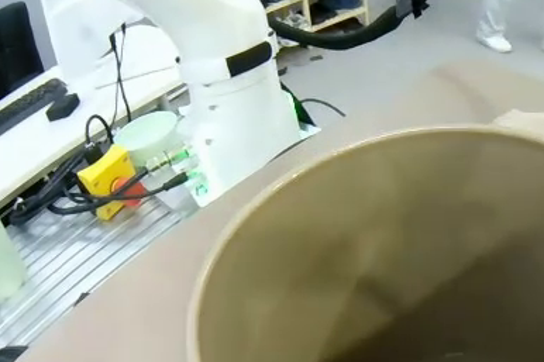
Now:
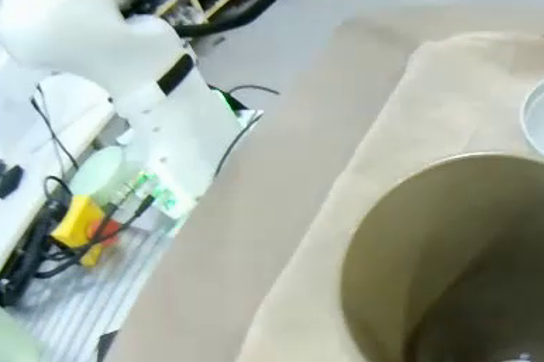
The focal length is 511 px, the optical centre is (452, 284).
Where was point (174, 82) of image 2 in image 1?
[244, 66]
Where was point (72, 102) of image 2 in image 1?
[150, 56]
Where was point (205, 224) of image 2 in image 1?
[216, 220]
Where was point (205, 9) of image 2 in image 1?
[313, 22]
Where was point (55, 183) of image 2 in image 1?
[100, 125]
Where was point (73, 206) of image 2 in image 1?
[109, 155]
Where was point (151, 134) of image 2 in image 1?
[206, 111]
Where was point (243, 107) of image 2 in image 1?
[310, 122]
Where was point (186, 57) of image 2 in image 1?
[266, 44]
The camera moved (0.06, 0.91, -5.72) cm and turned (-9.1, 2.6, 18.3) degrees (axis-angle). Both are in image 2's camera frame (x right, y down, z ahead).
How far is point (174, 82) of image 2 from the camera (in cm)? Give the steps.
Match in image 1: (244, 66)
Lens distortion: too large to triangulate
Depth by eye ≈ 49.4 cm
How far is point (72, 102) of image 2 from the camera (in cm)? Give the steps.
Match in image 1: (150, 56)
Lens distortion: too large to triangulate
Depth by eye ≈ 78.0 cm
